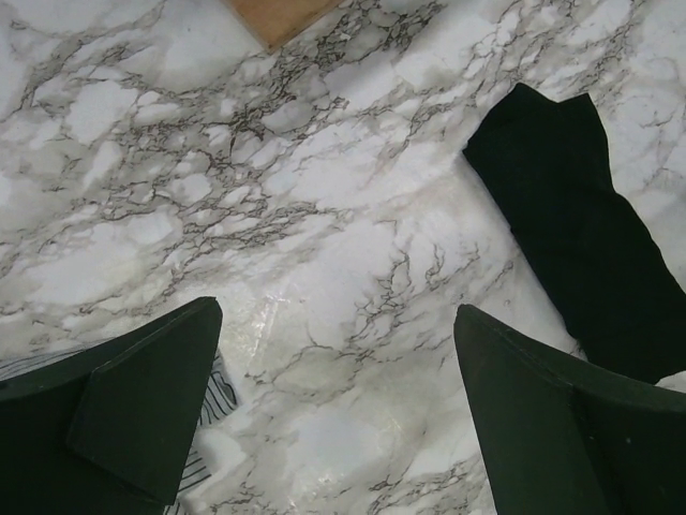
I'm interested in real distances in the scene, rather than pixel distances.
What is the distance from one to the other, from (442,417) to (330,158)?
0.213 m

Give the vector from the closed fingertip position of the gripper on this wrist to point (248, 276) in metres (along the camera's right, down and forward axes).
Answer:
(-0.066, -0.009, 0.163)

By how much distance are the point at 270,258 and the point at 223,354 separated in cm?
7.8

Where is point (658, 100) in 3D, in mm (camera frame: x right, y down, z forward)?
(264, -137, 351)

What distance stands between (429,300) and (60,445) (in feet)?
0.893

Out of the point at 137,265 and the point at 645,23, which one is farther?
the point at 645,23

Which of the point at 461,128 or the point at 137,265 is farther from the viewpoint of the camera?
the point at 461,128

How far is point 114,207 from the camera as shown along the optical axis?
31.3 centimetres

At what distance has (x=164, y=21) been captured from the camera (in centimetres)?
33.5

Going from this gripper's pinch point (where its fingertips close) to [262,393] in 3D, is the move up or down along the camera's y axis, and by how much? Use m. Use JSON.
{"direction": "down", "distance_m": 0.075}

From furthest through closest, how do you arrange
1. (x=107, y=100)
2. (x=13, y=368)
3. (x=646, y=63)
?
1. (x=646, y=63)
2. (x=107, y=100)
3. (x=13, y=368)

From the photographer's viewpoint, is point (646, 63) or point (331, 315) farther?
point (646, 63)

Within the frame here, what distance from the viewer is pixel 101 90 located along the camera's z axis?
1.064 ft

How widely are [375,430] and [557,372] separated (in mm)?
241

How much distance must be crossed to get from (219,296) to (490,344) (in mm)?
239

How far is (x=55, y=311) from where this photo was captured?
301mm

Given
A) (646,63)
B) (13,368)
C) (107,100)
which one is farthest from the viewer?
(646,63)

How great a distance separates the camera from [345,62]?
0.339 m

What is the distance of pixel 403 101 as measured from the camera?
33.7 centimetres

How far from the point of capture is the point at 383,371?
30.8 cm

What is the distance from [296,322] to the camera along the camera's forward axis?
309 millimetres

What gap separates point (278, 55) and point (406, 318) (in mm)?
232

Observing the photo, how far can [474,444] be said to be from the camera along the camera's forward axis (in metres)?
0.305

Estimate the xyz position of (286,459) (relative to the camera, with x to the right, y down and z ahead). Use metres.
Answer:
(-0.042, 0.140, 0.296)

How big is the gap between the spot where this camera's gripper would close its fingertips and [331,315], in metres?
0.164

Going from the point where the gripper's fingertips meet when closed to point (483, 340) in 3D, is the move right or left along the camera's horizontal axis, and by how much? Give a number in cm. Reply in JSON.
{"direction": "right", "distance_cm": 4.4}

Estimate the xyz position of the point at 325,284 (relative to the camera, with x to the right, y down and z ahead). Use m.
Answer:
(-0.015, 0.017, 0.314)
